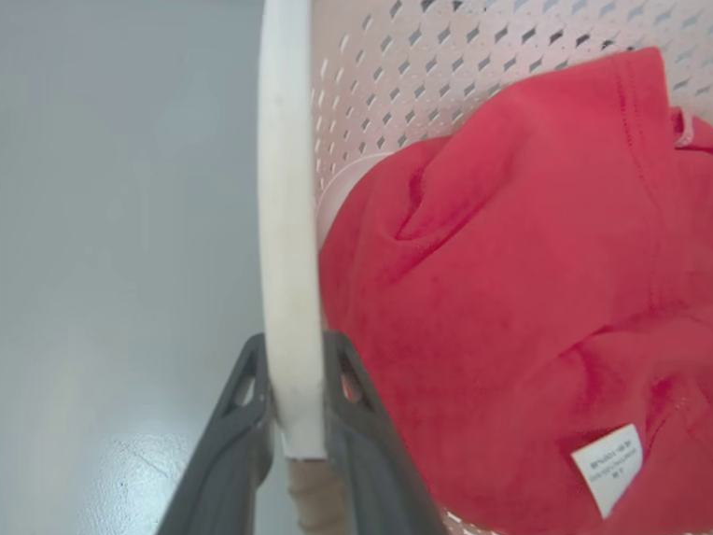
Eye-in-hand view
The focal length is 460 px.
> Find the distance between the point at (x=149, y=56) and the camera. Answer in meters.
0.248 metres.
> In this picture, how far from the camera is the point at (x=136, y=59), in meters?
0.246 metres.
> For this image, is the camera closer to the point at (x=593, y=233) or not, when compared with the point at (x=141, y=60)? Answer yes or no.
Yes.
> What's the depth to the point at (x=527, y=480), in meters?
0.183 metres.
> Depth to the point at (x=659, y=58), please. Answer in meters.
0.202 metres.
